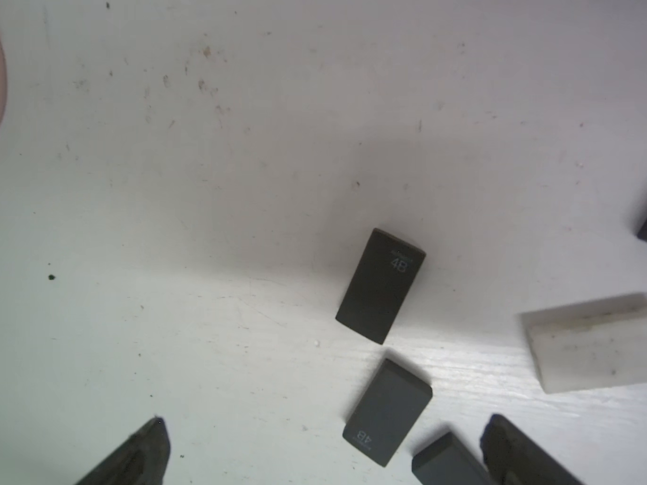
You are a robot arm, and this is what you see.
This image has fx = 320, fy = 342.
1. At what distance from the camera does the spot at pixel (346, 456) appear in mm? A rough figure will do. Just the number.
165
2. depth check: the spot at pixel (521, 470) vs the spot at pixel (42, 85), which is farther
spot at pixel (42, 85)
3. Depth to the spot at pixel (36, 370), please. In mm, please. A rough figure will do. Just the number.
227
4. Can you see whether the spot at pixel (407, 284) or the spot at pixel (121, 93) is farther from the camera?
spot at pixel (121, 93)
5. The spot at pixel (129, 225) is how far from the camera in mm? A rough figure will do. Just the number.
188
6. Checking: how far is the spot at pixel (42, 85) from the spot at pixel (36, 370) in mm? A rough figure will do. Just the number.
180
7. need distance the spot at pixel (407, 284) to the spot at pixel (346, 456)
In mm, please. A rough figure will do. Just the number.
97
